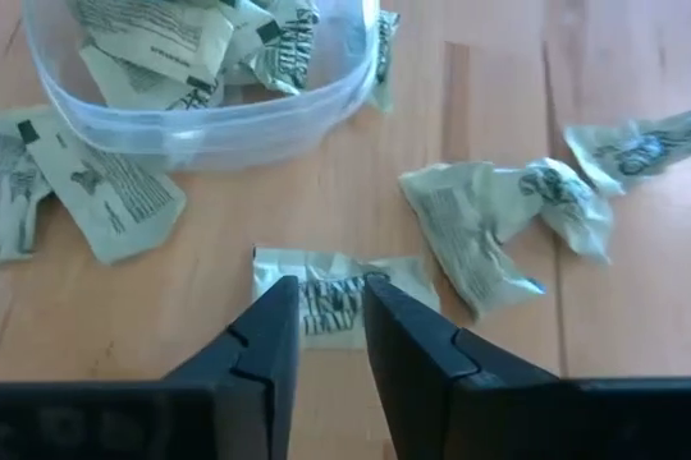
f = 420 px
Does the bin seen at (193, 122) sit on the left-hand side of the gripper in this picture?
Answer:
Yes.
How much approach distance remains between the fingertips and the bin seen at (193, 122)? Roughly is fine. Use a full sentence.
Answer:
Only counting the approach direction, the bin seen at (193, 122) is forward of the fingertip plane by 8 mm.
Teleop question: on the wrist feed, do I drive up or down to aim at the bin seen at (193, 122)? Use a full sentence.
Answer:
To face the bin seen at (193, 122) head-on, the arm should shift in its camera frame up.
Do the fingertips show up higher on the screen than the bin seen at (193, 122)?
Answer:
No.
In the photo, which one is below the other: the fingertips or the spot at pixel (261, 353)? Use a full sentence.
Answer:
The spot at pixel (261, 353) appears below the fingertips in the photo.
